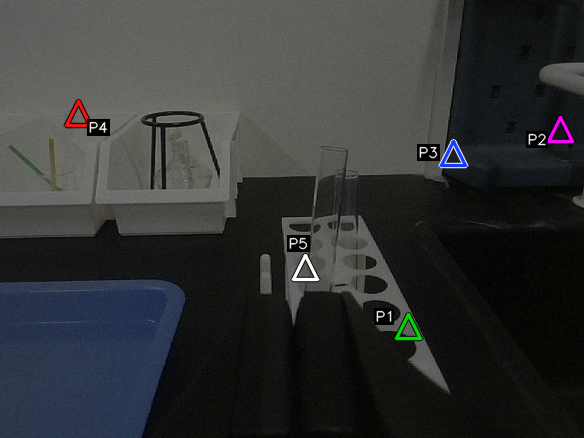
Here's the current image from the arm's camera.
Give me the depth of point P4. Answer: 72 cm
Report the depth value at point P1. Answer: 26 cm
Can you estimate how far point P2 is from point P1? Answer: 64 cm
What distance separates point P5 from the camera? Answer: 33 cm
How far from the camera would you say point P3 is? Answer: 74 cm
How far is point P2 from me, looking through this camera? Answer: 74 cm
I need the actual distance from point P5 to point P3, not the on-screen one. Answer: 50 cm
